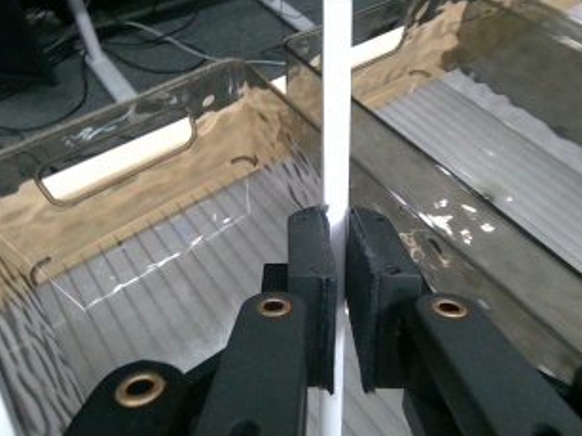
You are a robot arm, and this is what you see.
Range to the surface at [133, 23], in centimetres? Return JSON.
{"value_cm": 155.5}
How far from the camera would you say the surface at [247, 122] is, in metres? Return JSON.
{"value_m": 0.258}
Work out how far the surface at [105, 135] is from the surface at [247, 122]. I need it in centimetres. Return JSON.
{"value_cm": 8.4}
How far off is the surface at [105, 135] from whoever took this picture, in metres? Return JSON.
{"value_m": 0.211}
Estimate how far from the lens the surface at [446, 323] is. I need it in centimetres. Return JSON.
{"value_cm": 6.5}
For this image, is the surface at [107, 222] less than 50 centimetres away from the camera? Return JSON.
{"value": true}
